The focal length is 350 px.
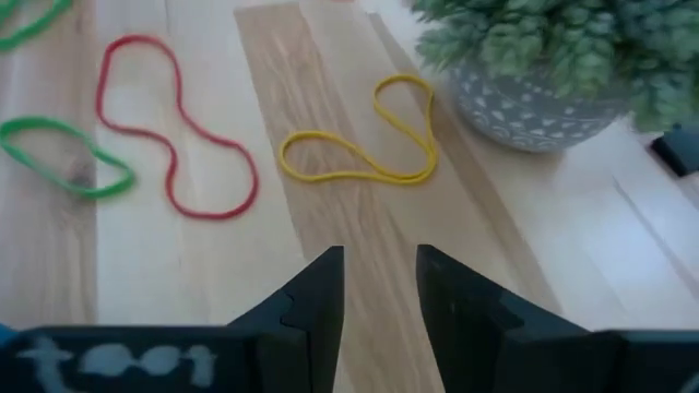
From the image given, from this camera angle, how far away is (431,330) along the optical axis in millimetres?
92

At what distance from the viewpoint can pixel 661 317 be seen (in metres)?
0.164

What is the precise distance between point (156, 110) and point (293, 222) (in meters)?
0.105

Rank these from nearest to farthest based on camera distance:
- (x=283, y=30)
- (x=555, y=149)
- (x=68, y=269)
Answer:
(x=68, y=269)
(x=555, y=149)
(x=283, y=30)

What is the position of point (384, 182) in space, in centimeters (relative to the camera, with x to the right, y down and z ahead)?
(1.8, -0.9, 18.7)

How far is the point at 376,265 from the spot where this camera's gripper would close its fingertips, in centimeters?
5.6

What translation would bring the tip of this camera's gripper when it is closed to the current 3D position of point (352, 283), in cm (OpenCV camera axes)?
(-1.0, 1.8, 5.0)

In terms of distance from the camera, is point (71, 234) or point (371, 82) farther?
point (371, 82)

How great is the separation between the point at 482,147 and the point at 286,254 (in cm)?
12.6

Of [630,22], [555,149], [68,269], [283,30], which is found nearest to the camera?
[630,22]

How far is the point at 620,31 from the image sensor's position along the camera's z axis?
12.1cm

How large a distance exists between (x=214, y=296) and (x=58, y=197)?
0.094 m

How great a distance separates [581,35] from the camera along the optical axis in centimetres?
12.1

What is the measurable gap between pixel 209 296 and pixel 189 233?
1.28 inches

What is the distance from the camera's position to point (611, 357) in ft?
0.124

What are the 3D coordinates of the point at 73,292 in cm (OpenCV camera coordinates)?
(-11.7, 3.9, 14.8)

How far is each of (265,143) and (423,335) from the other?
0.125 meters

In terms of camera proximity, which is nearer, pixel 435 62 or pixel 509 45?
pixel 509 45

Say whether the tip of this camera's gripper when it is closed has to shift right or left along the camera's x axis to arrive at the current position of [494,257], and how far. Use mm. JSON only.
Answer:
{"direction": "right", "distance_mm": 59}

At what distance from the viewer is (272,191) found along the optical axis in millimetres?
179

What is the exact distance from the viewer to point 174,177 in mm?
178

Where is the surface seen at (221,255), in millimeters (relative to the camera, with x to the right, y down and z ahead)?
(-59, 25, 161)

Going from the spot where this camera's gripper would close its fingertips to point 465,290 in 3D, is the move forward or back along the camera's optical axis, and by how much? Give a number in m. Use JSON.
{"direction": "back", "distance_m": 0.035}

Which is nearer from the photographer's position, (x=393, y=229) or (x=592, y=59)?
(x=592, y=59)

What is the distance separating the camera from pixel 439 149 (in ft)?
0.662

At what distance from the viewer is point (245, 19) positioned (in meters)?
0.244

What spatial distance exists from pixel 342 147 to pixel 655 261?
172mm
